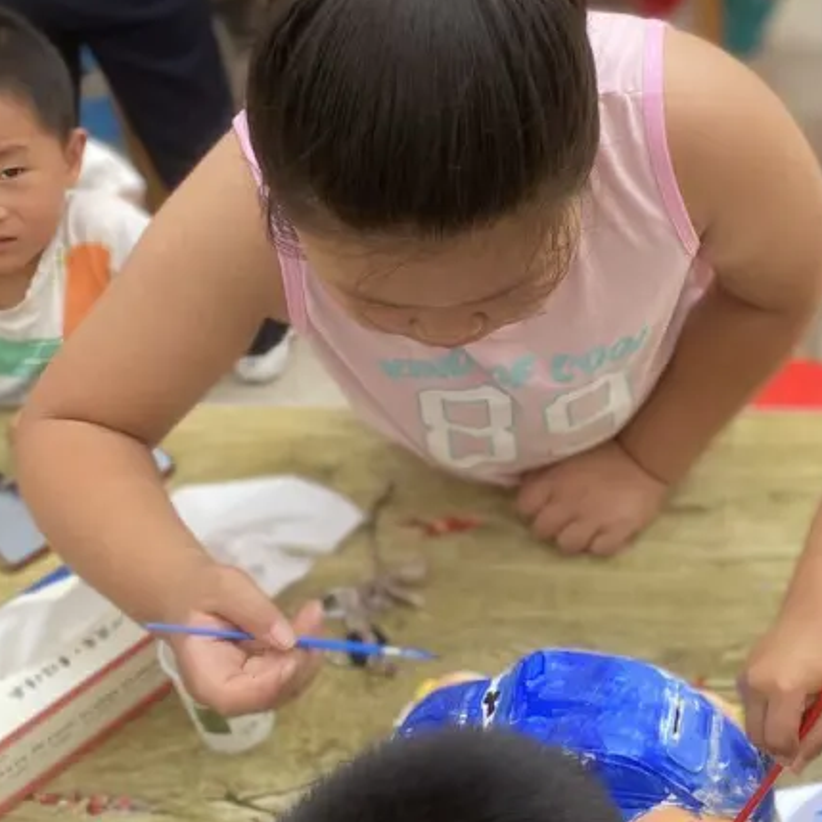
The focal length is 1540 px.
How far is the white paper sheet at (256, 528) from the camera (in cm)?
140.1
